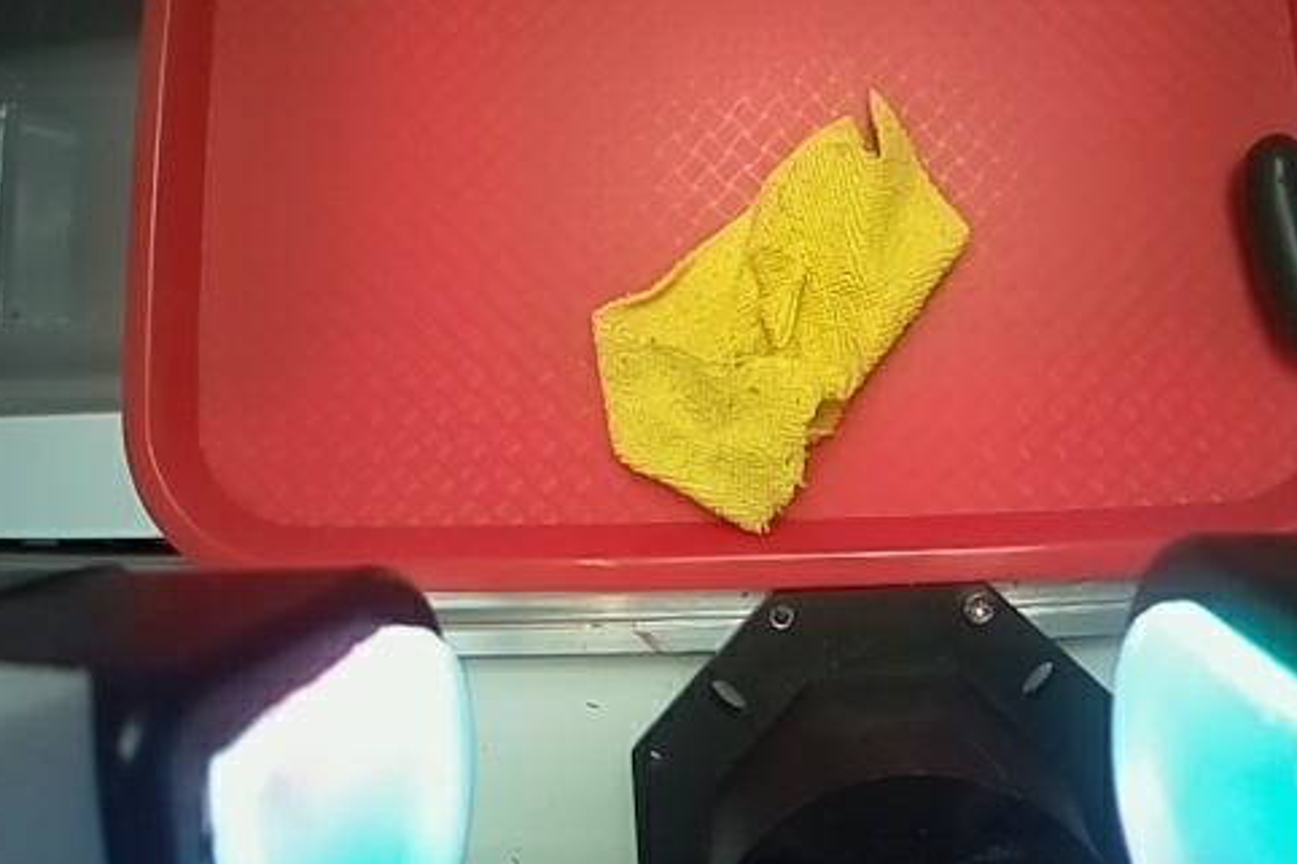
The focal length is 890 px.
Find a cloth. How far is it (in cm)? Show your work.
Pixel: (768, 321)
Endpoints: (627, 466), (948, 200)
Span in pixels = sqrt((948 - 627)^2 + (466 - 200)^2) = 417 px
Actual span: about 13.1 cm
Depth = focal length * actual span / span in pixels = 890 * 13.1 / 417 = 28.0 cm
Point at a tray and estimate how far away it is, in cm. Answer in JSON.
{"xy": [348, 321], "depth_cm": 29.3}
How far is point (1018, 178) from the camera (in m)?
0.292
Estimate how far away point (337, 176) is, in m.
0.298
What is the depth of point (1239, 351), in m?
0.285
